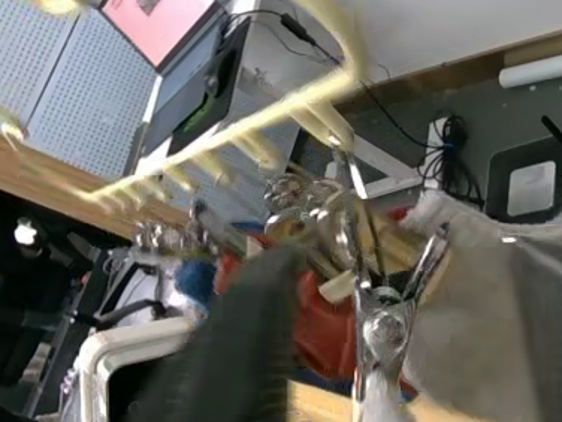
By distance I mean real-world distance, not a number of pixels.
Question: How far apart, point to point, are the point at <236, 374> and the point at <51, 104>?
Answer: 1.73 m.

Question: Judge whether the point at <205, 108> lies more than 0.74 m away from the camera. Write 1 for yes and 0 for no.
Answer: 1

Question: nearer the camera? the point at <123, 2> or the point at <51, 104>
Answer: The point at <123, 2>.

